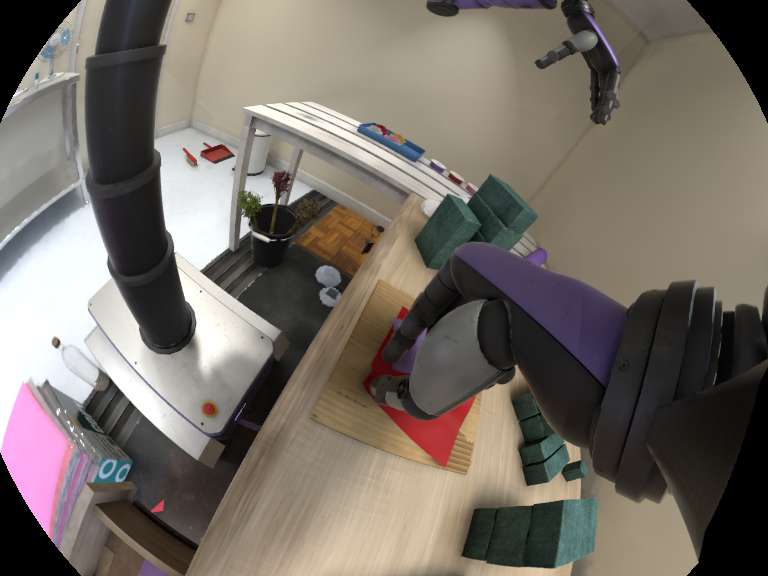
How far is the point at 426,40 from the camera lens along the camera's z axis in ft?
3.209

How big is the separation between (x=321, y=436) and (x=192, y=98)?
3019 millimetres

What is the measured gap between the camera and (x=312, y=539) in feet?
0.479

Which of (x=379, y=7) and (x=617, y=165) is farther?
(x=379, y=7)

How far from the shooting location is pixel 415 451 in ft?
0.824

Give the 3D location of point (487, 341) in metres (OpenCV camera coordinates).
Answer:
(0.051, 0.027, 0.116)

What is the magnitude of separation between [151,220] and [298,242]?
3.777 ft

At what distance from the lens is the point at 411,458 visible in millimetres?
244

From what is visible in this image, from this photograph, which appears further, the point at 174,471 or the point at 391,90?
the point at 391,90

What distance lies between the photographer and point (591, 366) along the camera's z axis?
0.206 feet

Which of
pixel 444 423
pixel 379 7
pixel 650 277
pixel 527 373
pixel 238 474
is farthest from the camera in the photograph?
pixel 379 7

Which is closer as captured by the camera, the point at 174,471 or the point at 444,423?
the point at 444,423

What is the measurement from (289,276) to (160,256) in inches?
35.04

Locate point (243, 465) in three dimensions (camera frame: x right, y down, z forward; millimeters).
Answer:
(-134, 170, 172)

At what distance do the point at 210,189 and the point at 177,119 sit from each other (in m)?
1.313

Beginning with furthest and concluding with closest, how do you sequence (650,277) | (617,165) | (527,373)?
(617,165), (650,277), (527,373)

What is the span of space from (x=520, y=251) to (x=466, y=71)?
3.813 feet

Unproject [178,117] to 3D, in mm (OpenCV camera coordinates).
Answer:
(-2031, -1685, 1478)

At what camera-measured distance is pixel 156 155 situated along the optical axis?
263 millimetres

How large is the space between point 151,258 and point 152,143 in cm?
22.0

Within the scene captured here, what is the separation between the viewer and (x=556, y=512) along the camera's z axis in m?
0.134

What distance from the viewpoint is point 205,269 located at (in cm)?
102.8

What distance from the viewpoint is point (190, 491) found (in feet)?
1.542
